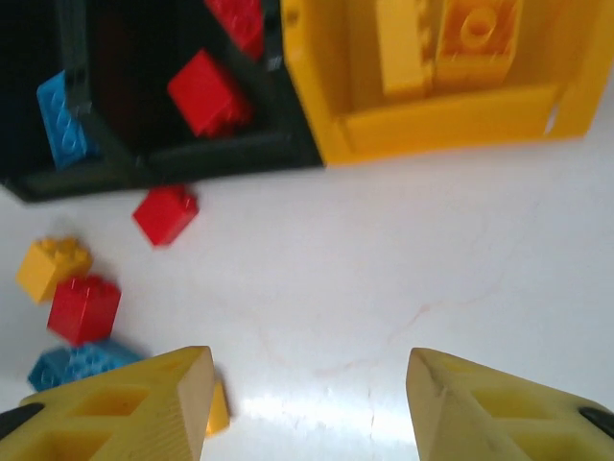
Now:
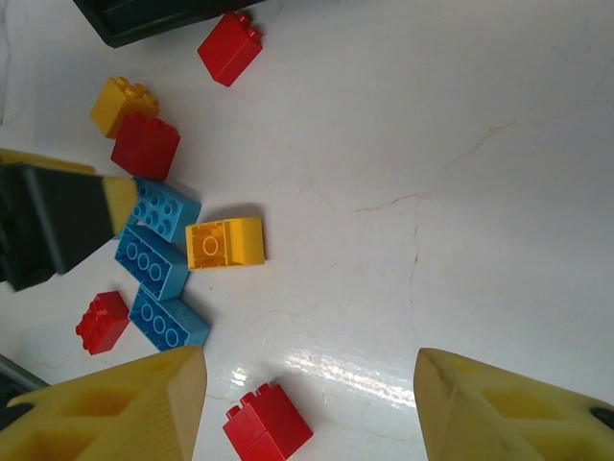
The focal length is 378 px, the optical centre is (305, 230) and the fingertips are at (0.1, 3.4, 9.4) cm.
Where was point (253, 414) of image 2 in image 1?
out of view
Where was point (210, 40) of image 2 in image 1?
[145, 208]
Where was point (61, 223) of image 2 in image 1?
out of view
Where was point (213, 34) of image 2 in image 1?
[147, 202]
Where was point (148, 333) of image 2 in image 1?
out of view
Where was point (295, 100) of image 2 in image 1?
[238, 264]
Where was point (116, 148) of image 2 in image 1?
[53, 316]
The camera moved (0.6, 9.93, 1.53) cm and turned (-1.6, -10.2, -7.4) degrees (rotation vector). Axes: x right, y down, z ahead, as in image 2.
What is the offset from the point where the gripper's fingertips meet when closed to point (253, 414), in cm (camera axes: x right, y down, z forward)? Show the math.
Match in image 1: out of view, so can't triangulate
Depth by eye ≈ 22.3 cm
Right of the camera = (x − centre x) × depth ÷ focal length = (253 − 305) × 22.3 ÷ 378 = -3.1 cm
Down from the camera = (y − centre y) × depth ÷ focal length = (414 − 230) × 22.3 ÷ 378 = 10.9 cm
From the fingertips = (right, down, depth) − fingertips = (-3.1, 10.9, 22.3) − (0.1, 3.4, 9.4) = (-3.2, 7.5, 12.9) cm
Between the fingers? no
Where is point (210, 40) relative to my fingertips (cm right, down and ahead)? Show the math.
Match in image 1: (145, 208)
Lens distortion: small
With the camera's turn undone = (145, 208) rotated by (1.6, 10.2, 7.4) degrees = (224, 184)
Shift in y = 184 − 40 = 144 px
Pixels from centre = 184 − 230 = -46 px
Depth = (focal length × move down − pixels from centre × move ahead) ÷ shift = (378 × 9.93 − (-46) × 1.53) ÷ 144 = (3753.54 − (-70.38)) ÷ 144 = 3823.92 ÷ 144 = 26.6 cm
Right of the camera = (x − centre x) × depth ÷ focal length = (210 − 305) × 26.6 ÷ 378 = -6.7 cm
Down from the camera = (y − centre y) × depth ÷ focal length = (40 − 230) × 26.6 ÷ 378 = -13.4 cm
From the fingertips = (right, down, depth) − fingertips = (-6.7, -13.4, 26.6) − (0.1, 3.4, 9.4) = (-6.8, -16.8, 17.2) cm
Between the fingers? no
